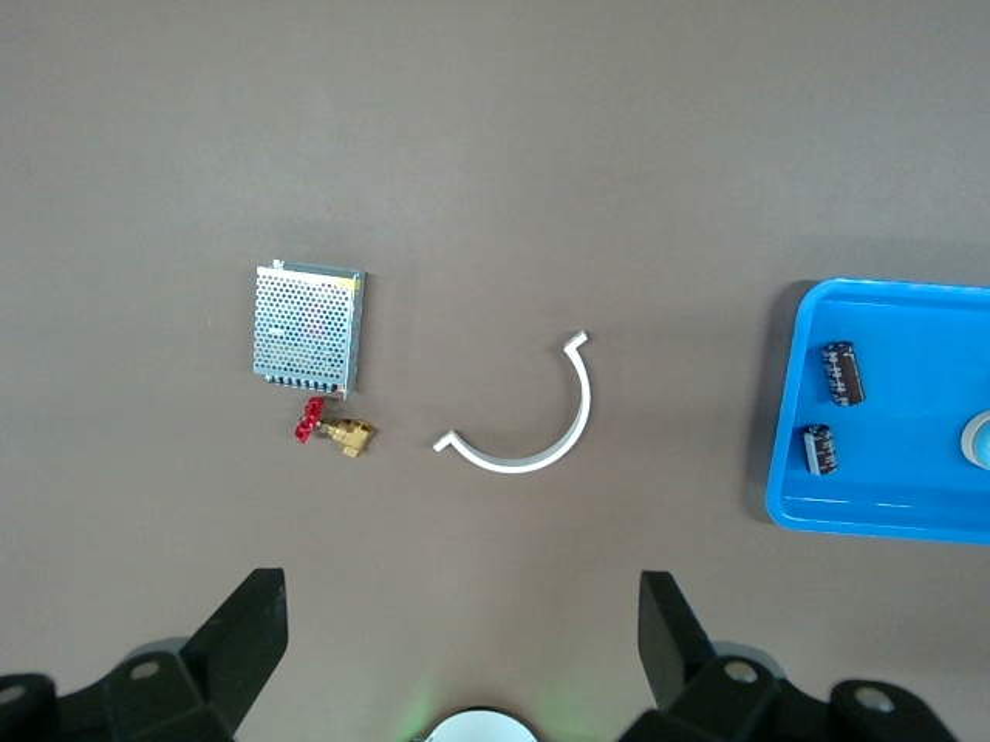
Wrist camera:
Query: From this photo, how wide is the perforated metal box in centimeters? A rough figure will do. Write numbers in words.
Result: Eleven centimetres.
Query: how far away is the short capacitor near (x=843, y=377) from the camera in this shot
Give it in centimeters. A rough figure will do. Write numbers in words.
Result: Fifty-nine centimetres.
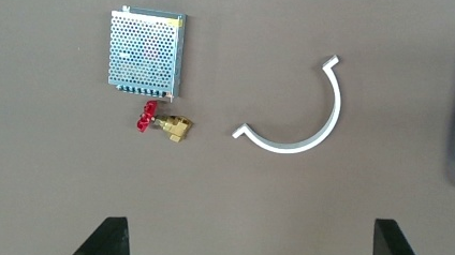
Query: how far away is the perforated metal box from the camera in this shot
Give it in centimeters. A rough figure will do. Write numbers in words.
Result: Sixty-one centimetres.
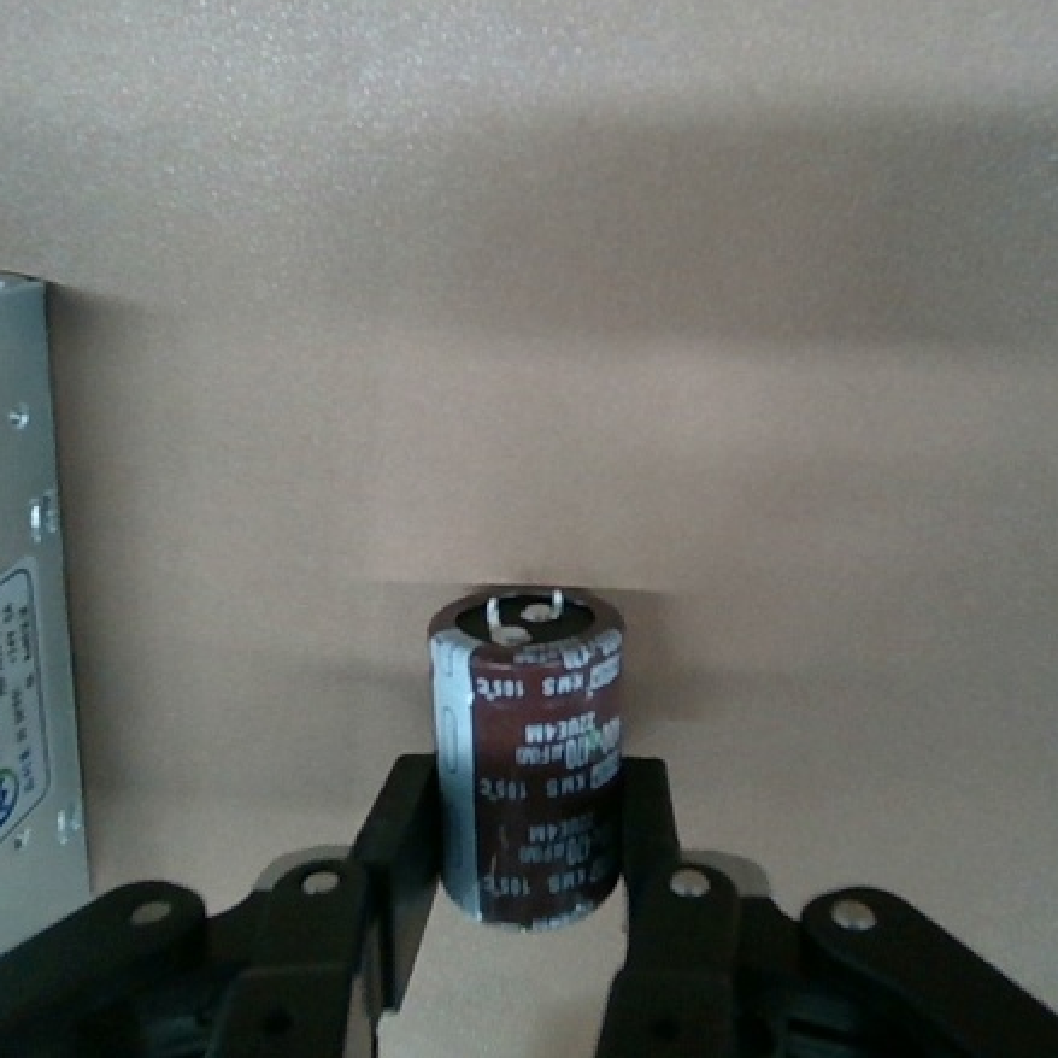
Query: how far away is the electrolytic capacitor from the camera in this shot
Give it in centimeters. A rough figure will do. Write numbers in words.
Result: Thirteen centimetres.
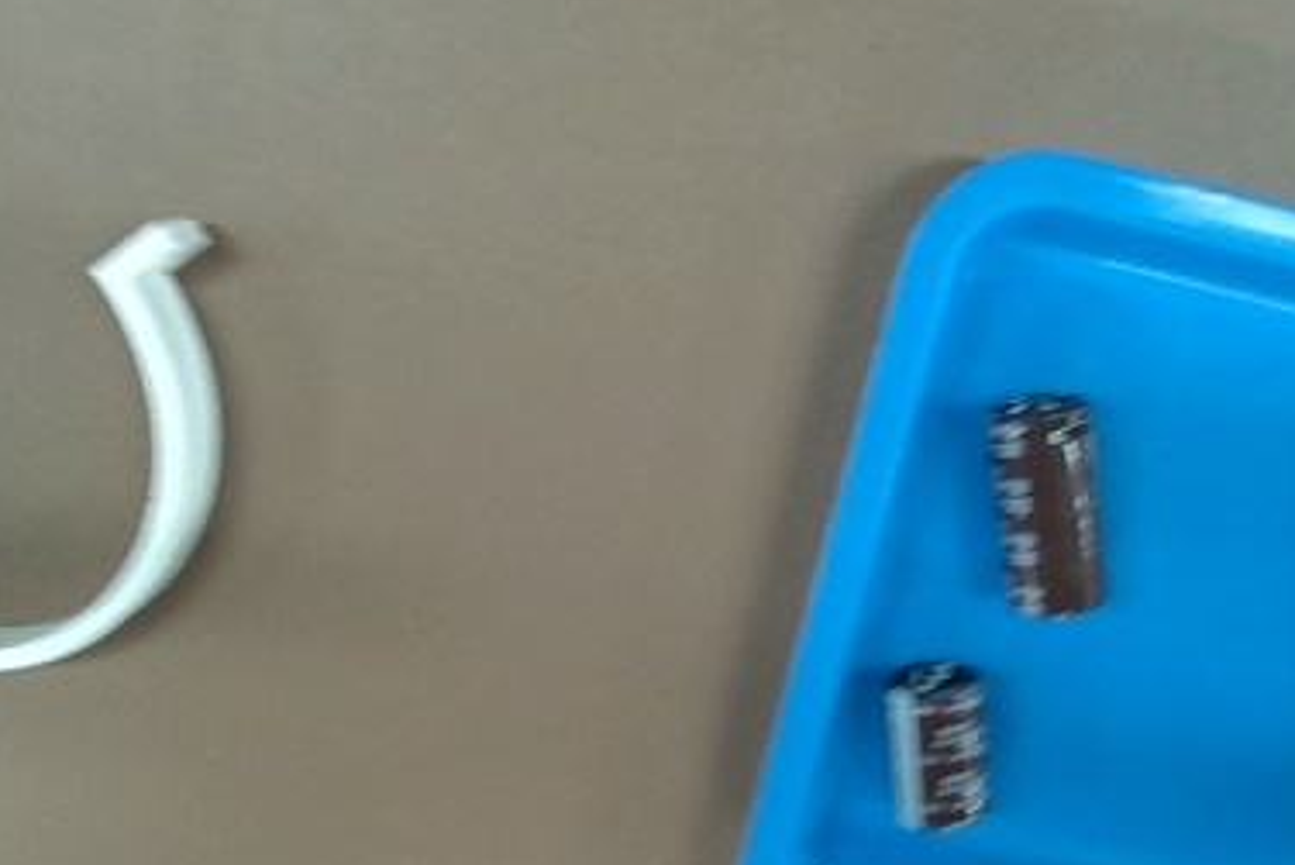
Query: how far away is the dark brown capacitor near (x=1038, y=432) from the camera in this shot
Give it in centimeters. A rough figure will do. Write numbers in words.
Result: Thirty-eight centimetres.
